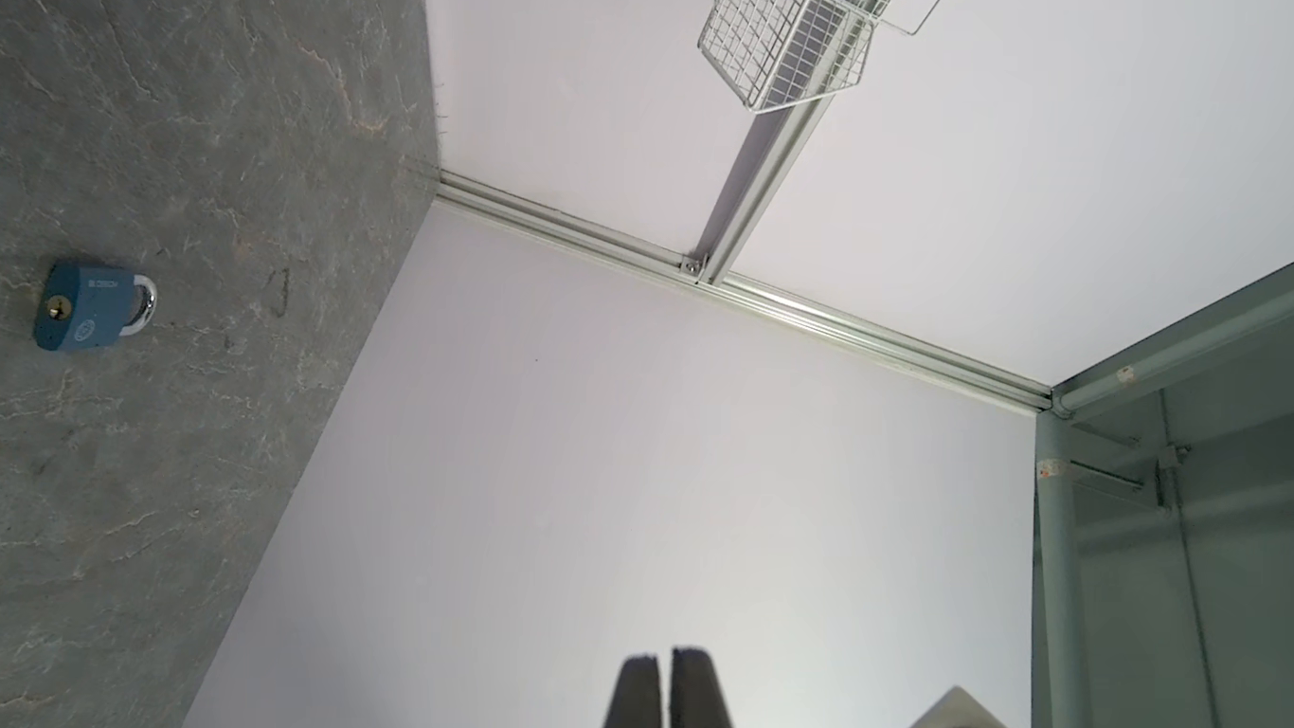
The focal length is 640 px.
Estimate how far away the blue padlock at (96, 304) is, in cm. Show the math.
Real size ≈ 3.6 cm
Edge pixels: (90, 347), (102, 267)
Apparent size = √((102 - 90)² + (347 - 267)²) = 81 px
Depth = focal length · real size / apparent size = 640 · 3.6 / 81 = 28.4 cm
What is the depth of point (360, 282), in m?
0.657
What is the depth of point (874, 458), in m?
0.909
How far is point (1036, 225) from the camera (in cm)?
71.6
